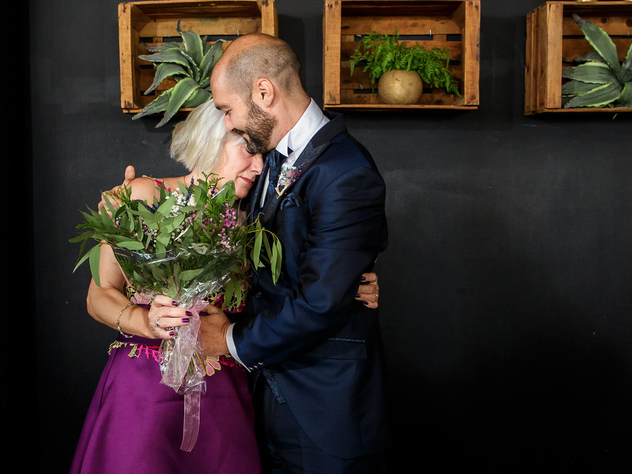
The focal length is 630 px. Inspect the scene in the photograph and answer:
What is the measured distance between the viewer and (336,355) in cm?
171

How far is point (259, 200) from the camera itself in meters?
1.86

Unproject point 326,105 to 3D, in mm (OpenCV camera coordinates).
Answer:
(40, -508, 2419)

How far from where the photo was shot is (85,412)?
2831 millimetres

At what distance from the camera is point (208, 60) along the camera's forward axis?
96.3 inches

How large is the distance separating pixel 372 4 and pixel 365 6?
0.04m

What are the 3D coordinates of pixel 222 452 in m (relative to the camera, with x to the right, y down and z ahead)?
(-0.25, 0.57, 1.68)

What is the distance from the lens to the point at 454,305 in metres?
2.75

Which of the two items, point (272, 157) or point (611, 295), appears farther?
point (611, 295)

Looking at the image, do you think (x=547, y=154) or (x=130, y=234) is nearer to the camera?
(x=130, y=234)

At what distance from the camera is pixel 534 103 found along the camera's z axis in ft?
8.28

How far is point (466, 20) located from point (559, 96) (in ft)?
1.53

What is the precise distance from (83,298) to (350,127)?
1380 mm

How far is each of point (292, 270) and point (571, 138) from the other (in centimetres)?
161

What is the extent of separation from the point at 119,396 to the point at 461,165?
5.52ft

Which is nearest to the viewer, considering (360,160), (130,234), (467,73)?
(130,234)

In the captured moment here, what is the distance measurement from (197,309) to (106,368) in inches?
19.7

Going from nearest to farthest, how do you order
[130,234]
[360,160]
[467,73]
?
[130,234] → [360,160] → [467,73]

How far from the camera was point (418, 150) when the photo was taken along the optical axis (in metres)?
2.68

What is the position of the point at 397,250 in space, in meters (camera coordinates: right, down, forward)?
(0.35, 0.06, 2.73)

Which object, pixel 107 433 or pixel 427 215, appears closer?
pixel 107 433

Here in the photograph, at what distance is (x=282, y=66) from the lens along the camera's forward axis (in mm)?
1814

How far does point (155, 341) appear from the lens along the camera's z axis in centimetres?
176
